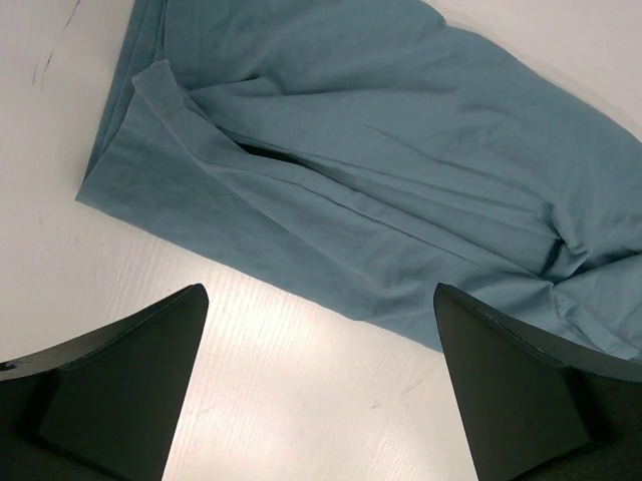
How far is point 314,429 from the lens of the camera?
0.374m

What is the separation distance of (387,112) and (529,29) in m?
0.144

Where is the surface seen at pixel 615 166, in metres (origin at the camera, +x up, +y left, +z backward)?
(0.073, -0.268, -0.356)

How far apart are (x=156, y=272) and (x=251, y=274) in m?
0.070

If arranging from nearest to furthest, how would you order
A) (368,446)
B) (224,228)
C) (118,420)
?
(118,420)
(224,228)
(368,446)

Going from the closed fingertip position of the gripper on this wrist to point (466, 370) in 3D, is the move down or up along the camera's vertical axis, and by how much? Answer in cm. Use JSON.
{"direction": "down", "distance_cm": 2.0}

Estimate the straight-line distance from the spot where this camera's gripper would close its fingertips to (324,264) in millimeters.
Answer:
168

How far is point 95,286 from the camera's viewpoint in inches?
11.28

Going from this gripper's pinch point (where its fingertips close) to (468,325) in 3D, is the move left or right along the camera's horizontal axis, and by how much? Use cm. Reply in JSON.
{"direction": "right", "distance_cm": 4.5}

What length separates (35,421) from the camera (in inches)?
2.46

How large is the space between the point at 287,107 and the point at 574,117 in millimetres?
247

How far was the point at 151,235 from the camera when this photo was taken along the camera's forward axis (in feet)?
0.935

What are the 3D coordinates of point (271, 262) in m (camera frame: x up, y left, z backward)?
(-0.012, 0.040, -0.307)

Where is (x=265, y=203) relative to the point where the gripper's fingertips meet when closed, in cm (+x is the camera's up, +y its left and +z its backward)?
(4.6, 3.7, -11.9)

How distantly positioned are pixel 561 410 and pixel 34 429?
0.090 metres

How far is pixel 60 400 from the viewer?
0.225ft

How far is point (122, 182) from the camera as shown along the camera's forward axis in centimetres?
26.2

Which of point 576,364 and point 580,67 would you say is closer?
point 576,364

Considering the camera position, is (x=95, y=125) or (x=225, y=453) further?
(x=225, y=453)

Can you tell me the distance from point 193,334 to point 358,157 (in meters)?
0.194

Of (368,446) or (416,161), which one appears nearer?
(416,161)

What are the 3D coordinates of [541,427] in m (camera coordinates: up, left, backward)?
(-0.036, -0.043, -0.077)

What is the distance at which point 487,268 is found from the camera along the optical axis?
36.2 centimetres

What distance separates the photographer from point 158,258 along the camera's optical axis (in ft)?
0.955

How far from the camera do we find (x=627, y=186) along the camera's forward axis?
1.205 feet

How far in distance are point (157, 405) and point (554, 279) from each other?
38.1 centimetres

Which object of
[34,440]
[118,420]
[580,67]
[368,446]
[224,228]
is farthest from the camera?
[368,446]
